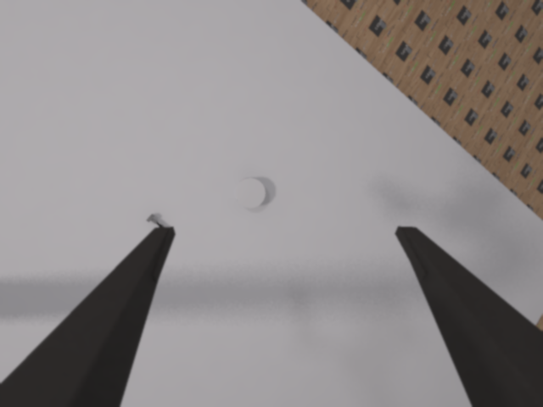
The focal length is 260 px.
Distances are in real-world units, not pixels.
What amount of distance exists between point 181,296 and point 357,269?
294 millimetres

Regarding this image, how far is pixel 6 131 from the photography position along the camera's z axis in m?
0.314

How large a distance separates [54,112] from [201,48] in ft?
0.657

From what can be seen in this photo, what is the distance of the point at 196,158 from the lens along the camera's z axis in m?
0.370

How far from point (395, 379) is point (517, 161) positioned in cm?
140.5

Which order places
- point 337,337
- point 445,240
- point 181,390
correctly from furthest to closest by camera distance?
point 445,240
point 337,337
point 181,390

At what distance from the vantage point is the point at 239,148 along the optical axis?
38.3 centimetres

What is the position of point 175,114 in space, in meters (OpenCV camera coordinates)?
(-0.131, -0.122, 0.356)

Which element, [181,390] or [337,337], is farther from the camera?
[337,337]

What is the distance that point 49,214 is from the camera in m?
0.336

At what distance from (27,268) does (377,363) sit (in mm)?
581

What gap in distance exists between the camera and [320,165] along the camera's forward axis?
0.416m

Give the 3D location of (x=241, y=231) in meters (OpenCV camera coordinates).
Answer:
(-0.046, 0.043, 0.399)

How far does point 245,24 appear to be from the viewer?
36.3 centimetres

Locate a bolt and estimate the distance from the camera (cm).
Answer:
(153,220), 35.9 cm

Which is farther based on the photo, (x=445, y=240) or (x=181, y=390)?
(x=445, y=240)

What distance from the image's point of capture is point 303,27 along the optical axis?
15.07 inches

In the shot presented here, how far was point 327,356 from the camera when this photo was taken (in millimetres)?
465
